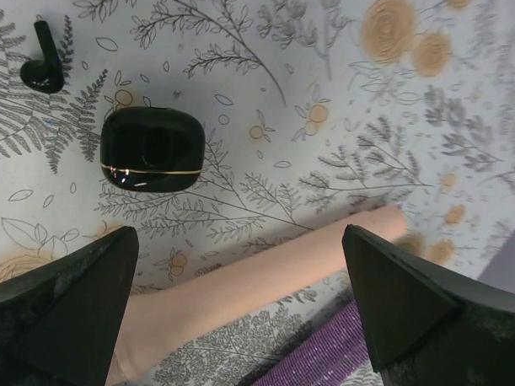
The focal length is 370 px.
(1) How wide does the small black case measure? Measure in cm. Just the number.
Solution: 5.2
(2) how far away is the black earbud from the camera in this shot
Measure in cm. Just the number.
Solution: 16.6
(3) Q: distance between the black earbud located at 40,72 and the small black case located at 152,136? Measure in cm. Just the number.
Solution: 5.8
